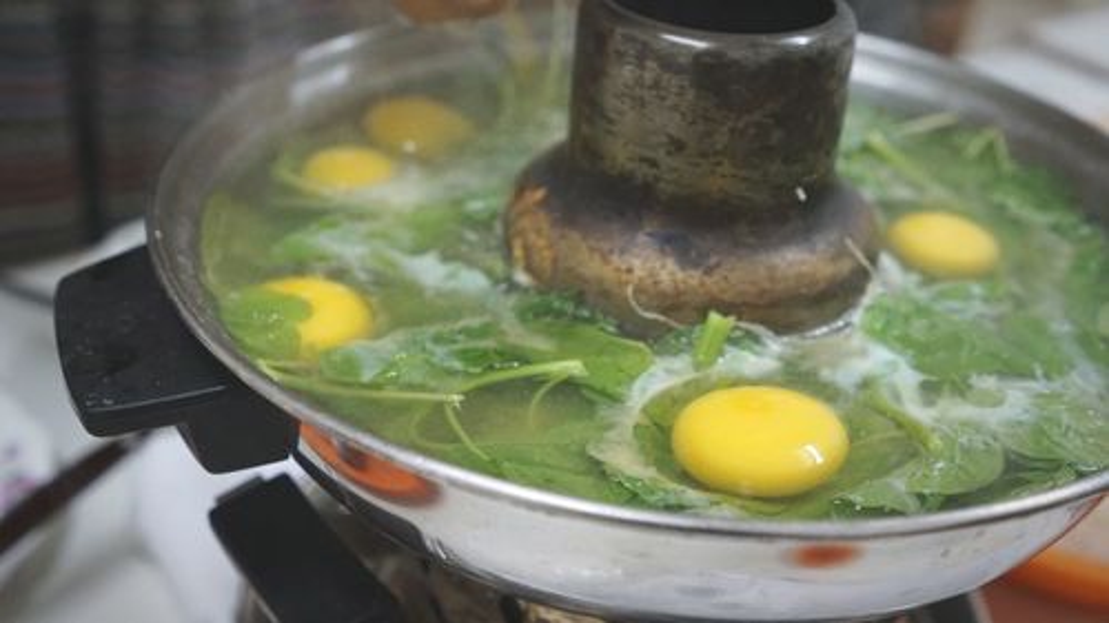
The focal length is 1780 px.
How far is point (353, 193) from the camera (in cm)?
53.1
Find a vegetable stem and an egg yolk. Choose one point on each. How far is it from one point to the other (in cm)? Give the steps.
Vegetable stem: pixel (353, 389), depth ≈ 43.4 cm
Egg yolk: pixel (759, 442), depth ≈ 41.3 cm
Difference across the image ≈ 9.7 cm
Depth difference = 43.4 − 41.3 = 2.1 cm
Distance = √(difference across the image² + depth difference²) = √(9.7² + 2.1²) = 9.9 cm
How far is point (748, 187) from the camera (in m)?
0.457
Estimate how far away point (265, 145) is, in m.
0.529
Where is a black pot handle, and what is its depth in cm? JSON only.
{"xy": [156, 369], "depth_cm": 40.8}
